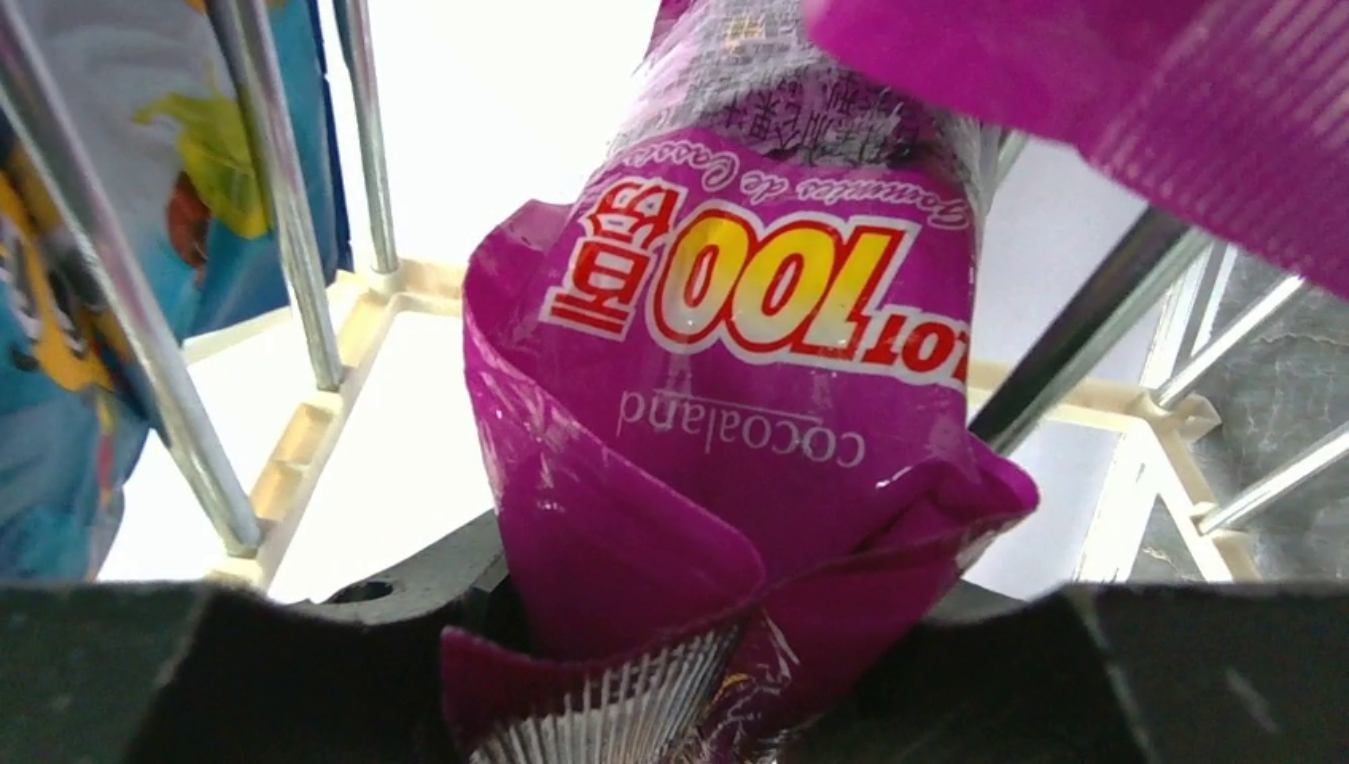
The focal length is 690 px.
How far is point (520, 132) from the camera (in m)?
0.353
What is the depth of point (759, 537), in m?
0.071
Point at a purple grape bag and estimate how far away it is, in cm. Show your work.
Location: (751, 489)
Opposite edges: (468, 380), (964, 380)
Size in pixels = 964 - 468 = 496 px
Real size: about 5.2 cm
Depth = focal length * real size / size in pixels = 690 * 5.2 / 496 = 7.2 cm
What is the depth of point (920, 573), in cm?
6.5
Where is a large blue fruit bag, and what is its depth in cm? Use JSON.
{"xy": [132, 54], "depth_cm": 12.7}
